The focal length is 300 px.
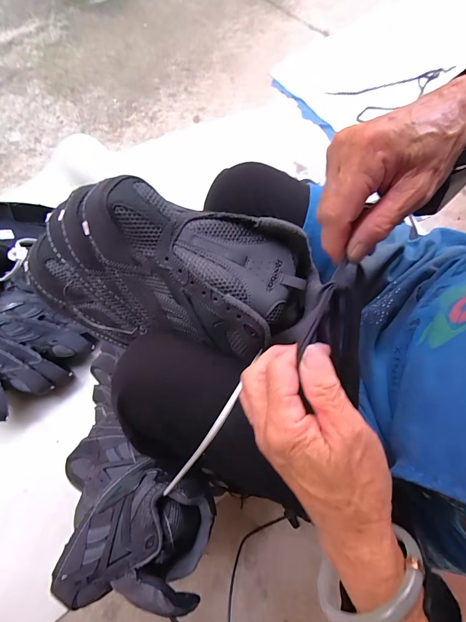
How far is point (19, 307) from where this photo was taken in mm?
633

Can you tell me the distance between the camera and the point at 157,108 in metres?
1.131

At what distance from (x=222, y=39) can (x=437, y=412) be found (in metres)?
1.662

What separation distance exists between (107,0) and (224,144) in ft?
3.541

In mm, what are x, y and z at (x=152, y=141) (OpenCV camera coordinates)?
(-270, -557, 1040)

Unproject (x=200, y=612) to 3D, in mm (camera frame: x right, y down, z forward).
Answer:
(-63, 578, 537)

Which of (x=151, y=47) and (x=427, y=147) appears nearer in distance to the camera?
(x=427, y=147)

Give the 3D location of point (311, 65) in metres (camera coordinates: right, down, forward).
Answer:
(0.315, -0.979, 1.296)

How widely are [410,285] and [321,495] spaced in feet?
0.857

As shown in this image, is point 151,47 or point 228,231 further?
point 151,47

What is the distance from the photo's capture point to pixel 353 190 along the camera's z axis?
0.189m

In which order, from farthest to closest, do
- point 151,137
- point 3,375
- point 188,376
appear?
point 151,137
point 3,375
point 188,376

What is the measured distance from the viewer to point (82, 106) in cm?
114.3

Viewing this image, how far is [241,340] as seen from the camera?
267 millimetres

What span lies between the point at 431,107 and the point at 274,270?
0.146 meters

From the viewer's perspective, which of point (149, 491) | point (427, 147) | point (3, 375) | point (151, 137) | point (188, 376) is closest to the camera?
point (427, 147)

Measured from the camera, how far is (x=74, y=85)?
46.86 inches

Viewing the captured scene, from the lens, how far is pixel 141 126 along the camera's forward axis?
1.087 m

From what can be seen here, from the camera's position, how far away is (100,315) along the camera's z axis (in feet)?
1.103

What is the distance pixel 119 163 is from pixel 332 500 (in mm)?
1124

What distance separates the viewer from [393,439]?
0.224 m

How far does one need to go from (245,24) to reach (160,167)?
0.851 meters

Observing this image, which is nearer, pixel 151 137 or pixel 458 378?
pixel 458 378
